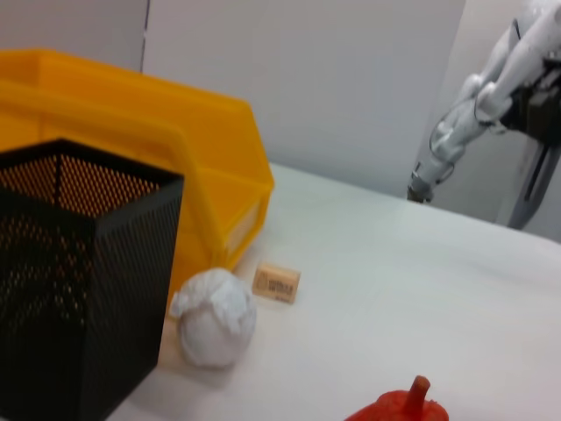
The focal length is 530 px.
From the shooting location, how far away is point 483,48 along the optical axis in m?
2.282

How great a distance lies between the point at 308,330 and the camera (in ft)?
1.172

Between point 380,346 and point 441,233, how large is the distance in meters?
0.273

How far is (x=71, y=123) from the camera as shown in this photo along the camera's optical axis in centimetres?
31.8

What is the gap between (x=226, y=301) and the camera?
0.917 feet

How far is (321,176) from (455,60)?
181.3cm

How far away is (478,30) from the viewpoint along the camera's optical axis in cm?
226.4

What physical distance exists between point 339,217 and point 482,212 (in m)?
2.109

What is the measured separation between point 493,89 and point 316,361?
63.21 inches

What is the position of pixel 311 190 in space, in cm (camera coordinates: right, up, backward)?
(4.5, 2.7, -64.5)

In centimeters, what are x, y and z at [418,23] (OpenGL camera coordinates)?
(17.8, 23.6, -66.9)

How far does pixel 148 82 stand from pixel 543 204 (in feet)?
6.280

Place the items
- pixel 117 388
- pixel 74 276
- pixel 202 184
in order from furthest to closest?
1. pixel 202 184
2. pixel 117 388
3. pixel 74 276

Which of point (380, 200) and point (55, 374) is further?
point (380, 200)

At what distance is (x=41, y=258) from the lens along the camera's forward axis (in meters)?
0.207

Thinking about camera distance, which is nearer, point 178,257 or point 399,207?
point 178,257

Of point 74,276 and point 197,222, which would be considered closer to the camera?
point 74,276

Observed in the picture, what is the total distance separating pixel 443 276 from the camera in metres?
0.488

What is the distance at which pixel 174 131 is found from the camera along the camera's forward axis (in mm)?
297

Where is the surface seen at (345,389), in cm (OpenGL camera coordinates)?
(4.1, -10.1, -30.7)

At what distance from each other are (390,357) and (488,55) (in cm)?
222.2

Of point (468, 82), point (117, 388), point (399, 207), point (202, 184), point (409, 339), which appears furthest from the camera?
point (468, 82)

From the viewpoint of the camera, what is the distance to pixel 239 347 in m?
0.288
